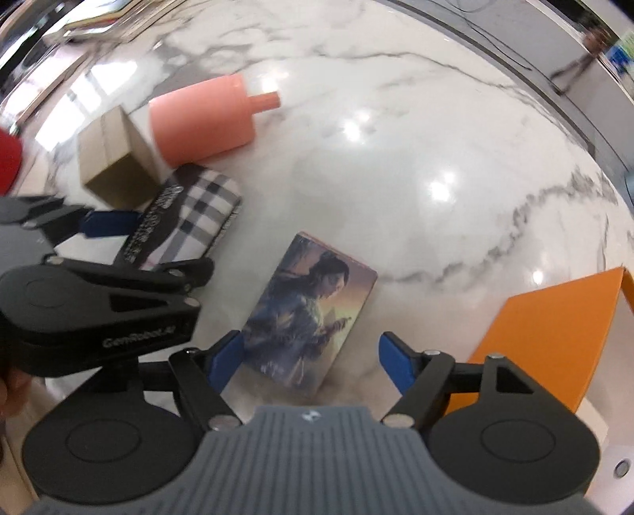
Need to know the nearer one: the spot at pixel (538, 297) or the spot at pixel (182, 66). The spot at pixel (538, 297).
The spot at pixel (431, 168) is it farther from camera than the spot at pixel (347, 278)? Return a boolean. True
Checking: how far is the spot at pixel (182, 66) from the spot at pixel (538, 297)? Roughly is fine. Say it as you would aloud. Thirty-eight centimetres.
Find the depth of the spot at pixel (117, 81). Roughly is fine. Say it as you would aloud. Twenty-three centimetres.
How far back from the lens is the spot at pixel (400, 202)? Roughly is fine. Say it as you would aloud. Twenty-one centimetres.
